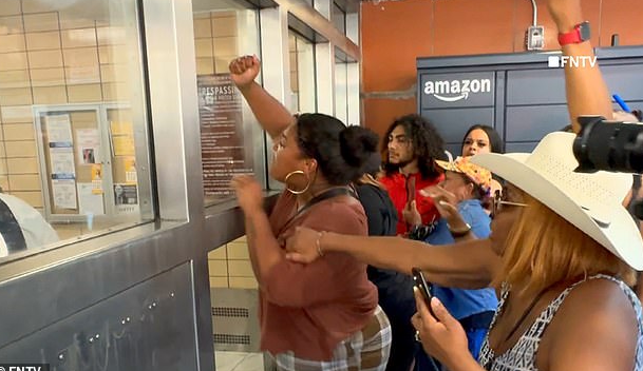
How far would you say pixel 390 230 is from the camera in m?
2.11

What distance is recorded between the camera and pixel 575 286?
35.7 inches

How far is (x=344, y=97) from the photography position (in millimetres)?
4600

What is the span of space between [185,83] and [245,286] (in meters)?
1.97

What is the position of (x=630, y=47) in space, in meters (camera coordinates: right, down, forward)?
(2.42, -1.08, 3.92)

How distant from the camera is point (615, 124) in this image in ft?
2.49

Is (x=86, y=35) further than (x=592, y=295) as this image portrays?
Yes

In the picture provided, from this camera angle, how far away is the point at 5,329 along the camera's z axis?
0.83 m

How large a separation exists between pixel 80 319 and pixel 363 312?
0.94 metres

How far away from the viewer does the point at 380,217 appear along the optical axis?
2.06 meters

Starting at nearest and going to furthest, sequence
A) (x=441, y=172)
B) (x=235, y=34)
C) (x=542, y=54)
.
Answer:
1. (x=235, y=34)
2. (x=441, y=172)
3. (x=542, y=54)

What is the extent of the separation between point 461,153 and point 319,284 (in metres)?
2.88

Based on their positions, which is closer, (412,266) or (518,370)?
(518,370)

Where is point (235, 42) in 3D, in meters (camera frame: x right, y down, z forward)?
(-0.38, -0.64, 2.27)

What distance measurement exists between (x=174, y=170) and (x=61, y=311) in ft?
1.77

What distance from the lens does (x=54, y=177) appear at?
1.38m

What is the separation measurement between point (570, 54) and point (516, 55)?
109 inches

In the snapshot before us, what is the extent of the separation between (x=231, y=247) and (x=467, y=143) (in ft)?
5.71

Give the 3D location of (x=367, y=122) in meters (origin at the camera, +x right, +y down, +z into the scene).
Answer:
(0.46, -0.62, 4.98)

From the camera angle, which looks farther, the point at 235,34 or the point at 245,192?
the point at 235,34

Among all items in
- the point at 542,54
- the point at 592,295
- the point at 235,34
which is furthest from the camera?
the point at 542,54

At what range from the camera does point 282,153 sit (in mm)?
1667

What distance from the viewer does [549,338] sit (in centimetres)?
88
